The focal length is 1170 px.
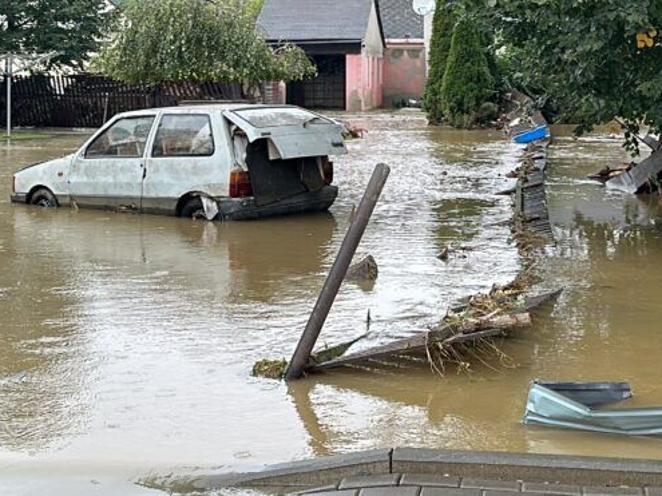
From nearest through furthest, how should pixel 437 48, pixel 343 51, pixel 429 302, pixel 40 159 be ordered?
pixel 429 302 → pixel 40 159 → pixel 437 48 → pixel 343 51

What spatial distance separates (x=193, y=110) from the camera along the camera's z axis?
45.2 feet

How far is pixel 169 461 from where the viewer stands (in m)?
5.78

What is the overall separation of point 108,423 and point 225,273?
4554 millimetres

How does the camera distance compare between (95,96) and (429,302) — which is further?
(95,96)

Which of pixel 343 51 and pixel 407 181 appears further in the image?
pixel 343 51

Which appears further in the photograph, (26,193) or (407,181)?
(407,181)

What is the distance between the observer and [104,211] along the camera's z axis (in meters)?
14.8

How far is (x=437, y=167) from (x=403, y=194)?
4178 millimetres

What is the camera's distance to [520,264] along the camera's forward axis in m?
11.2

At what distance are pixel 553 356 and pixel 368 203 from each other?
181 cm

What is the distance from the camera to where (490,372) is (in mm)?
7316

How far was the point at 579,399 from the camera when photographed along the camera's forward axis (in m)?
6.37

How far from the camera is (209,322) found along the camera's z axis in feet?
29.1

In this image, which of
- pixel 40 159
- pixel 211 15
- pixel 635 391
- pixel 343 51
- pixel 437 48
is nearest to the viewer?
pixel 635 391

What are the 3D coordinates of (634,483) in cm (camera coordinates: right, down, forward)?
(138, 107, 527)

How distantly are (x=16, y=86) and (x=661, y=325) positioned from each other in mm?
28121

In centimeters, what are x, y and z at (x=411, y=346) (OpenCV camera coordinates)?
(49, 61, 718)

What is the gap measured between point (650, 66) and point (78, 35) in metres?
27.1

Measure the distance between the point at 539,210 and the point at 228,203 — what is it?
3835 millimetres

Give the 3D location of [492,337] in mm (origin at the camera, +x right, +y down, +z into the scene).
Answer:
(1063, 589, 7630)

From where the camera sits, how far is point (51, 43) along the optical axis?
34813mm

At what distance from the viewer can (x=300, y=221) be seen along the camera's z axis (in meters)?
14.2
